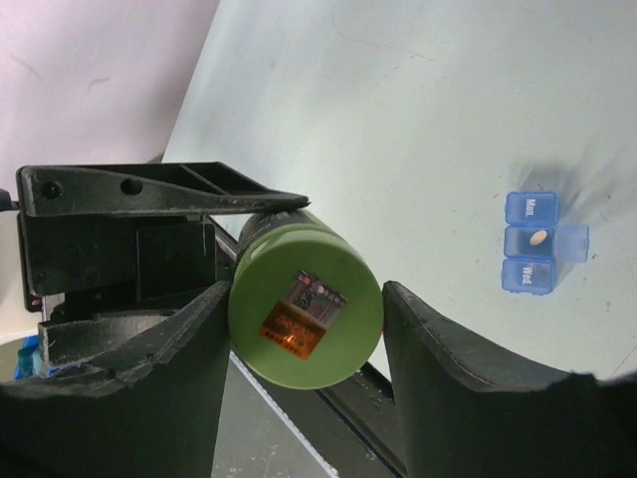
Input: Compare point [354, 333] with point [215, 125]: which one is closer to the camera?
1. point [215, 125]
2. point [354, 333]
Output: 2
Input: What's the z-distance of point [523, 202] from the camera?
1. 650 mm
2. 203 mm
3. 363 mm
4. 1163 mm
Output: 3
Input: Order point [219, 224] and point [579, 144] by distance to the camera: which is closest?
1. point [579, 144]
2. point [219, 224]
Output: 1
